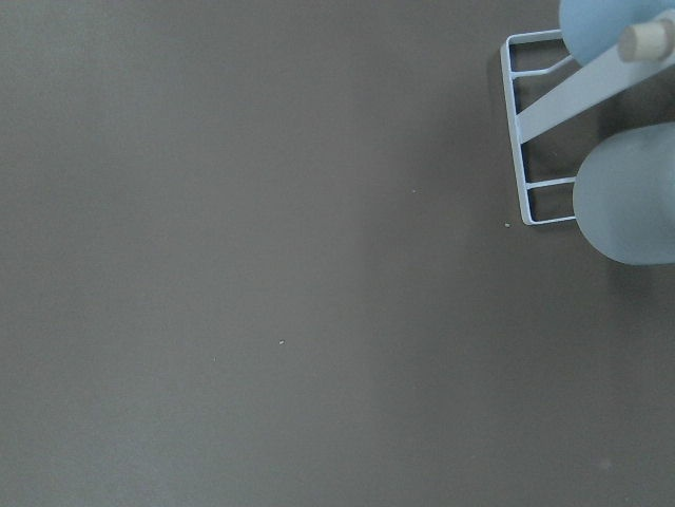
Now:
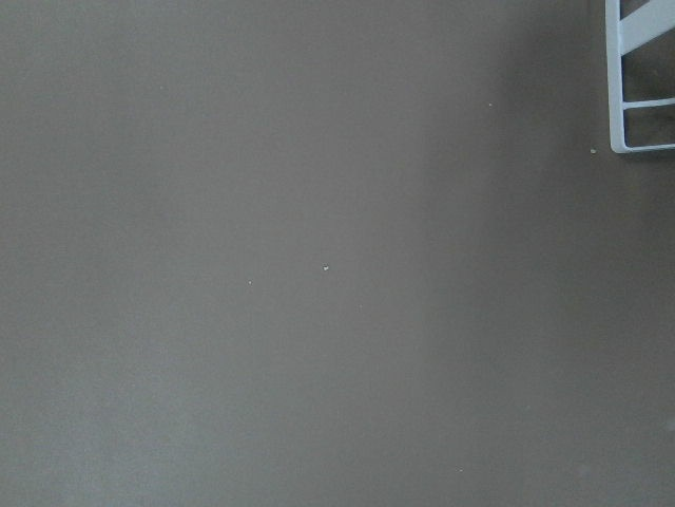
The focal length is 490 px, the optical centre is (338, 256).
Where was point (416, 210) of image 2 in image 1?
[357, 286]
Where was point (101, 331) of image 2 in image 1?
[85, 411]
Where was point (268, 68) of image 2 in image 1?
[220, 172]
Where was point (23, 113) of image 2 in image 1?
[9, 223]
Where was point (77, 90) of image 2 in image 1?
[56, 201]
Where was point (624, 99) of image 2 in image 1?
[528, 180]
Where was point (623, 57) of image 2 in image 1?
[523, 145]
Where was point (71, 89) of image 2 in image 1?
[50, 200]
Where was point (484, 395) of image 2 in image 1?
[432, 448]
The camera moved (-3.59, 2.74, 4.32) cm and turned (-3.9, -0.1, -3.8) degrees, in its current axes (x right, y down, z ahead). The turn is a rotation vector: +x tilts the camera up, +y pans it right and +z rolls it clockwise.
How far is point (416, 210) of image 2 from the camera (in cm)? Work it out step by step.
Same point in image 1: (357, 286)
Lens distortion: small
With the camera's turn undone = (357, 286) rotated by (3.9, 0.1, 3.8) degrees = (357, 254)
Disparity in x = 357 − 416 = -59 px
Pixels from centre = 357 − 338 = 19 px
Depth = (focal length × move right − pixels from centre × move ahead) ÷ disparity = (490 × (-3.59) − 19 × 4.32) ÷ (-59) = (-1759.1 − 82.08) ÷ (-59) = -1841.18 ÷ (-59) = 31.2 cm
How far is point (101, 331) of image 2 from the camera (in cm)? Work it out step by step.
Same point in image 1: (85, 411)
Lens distortion: small
With the camera's turn undone = (85, 411) rotated by (3.9, 0.1, 3.8) degrees = (82, 358)
Disparity in y = 358 − 331 = 27 px
Pixels from centre = 358 − 256 = 102 px
Depth = (focal length × move down − pixels from centre × move ahead) ÷ disparity = (490 × 2.74 − 102 × 4.32) ÷ 27 = (1342.6 − 440.64) ÷ 27 = 901.96 ÷ 27 = 33.4 cm
